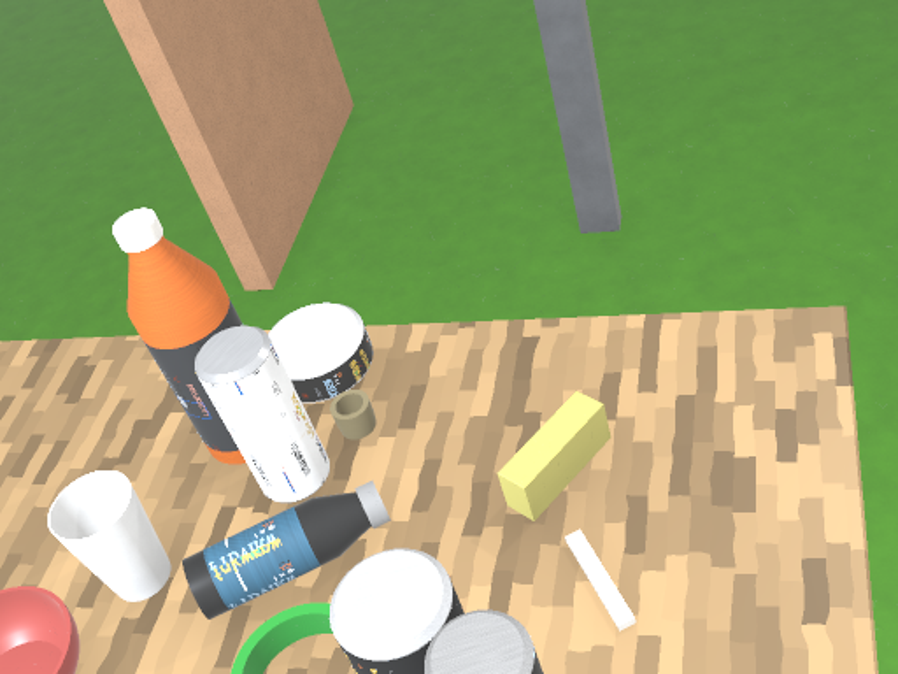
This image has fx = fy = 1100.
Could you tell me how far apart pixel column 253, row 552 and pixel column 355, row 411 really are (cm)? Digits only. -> 15.7
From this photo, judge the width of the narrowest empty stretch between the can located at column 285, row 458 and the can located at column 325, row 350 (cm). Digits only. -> 4.4
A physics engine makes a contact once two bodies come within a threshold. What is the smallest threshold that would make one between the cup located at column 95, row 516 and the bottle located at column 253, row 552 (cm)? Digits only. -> 2.6
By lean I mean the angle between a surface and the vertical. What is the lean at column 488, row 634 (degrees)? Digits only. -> 90
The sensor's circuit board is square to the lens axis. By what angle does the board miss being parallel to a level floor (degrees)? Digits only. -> 48
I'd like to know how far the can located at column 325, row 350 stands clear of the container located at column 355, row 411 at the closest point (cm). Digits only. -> 2.1
